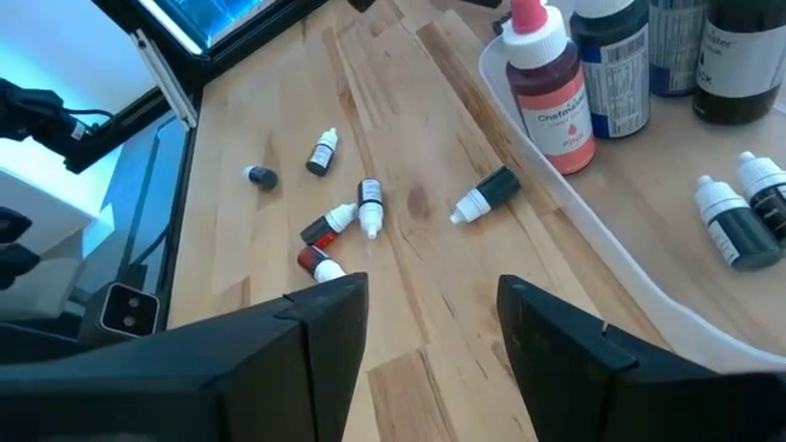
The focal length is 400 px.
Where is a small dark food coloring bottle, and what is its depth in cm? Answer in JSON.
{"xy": [743, 240], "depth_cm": 17.1}
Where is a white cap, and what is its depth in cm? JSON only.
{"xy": [716, 197], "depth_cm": 18.6}
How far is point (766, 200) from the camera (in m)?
0.17
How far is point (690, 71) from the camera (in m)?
0.22
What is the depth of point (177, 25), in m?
0.66
